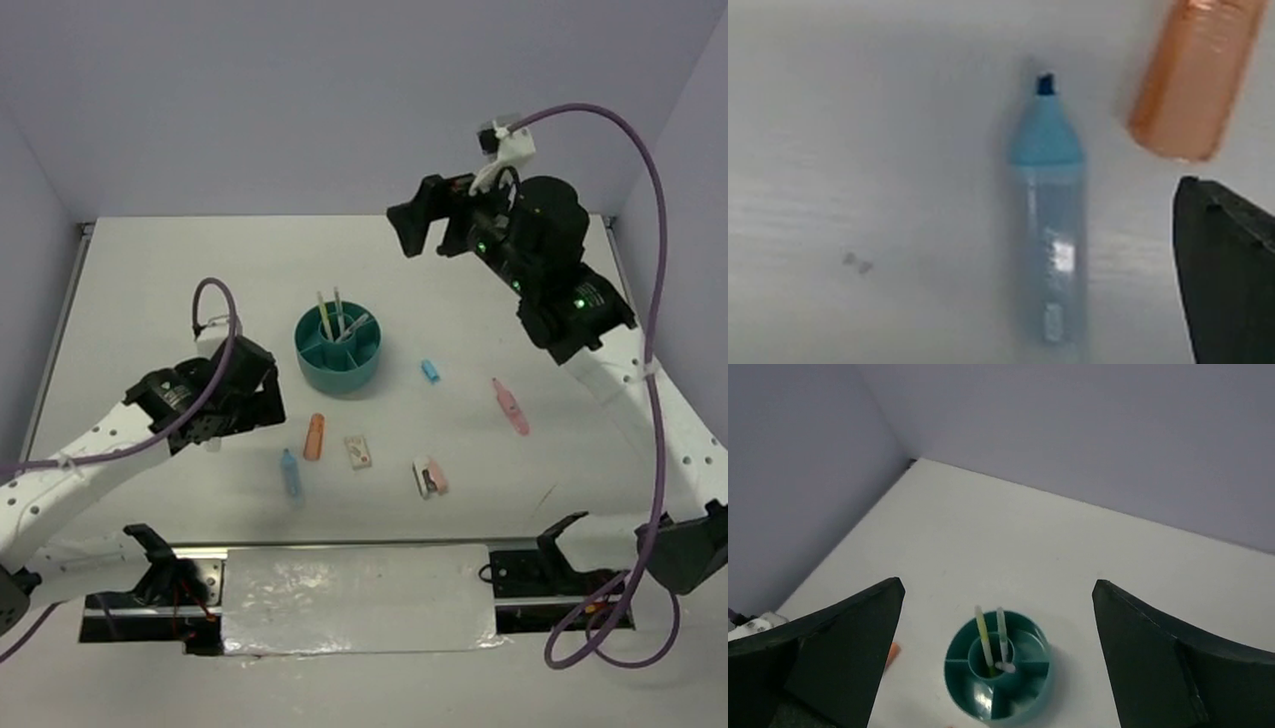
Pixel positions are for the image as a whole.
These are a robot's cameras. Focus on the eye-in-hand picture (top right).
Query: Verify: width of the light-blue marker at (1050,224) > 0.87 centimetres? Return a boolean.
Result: true
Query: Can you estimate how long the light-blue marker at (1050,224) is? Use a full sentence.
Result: Lengthwise, the light-blue marker at (1050,224) comes in at around 8.7 centimetres.
